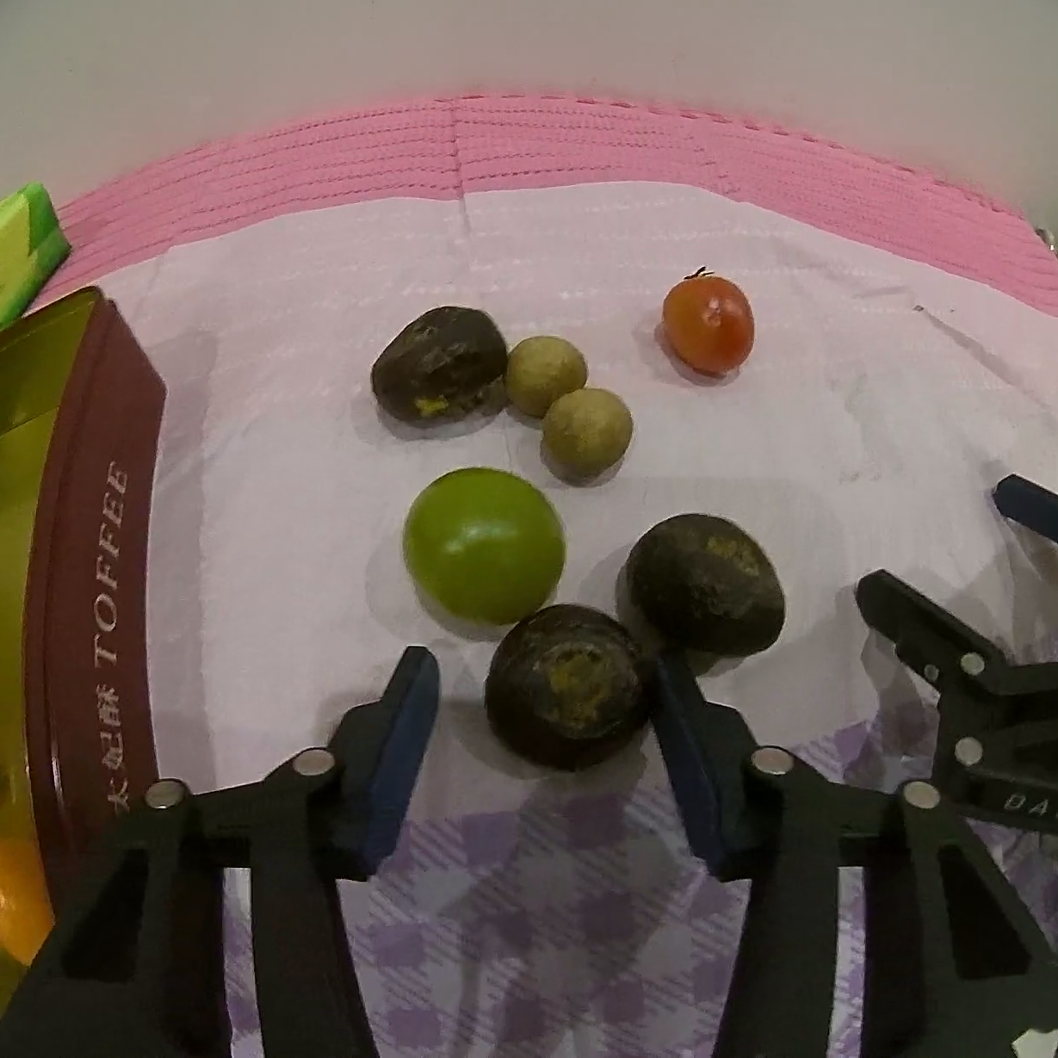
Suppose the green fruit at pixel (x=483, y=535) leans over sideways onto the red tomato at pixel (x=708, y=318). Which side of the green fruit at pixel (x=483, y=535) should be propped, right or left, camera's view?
right
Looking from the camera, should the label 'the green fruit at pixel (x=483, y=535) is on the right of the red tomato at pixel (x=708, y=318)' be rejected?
yes
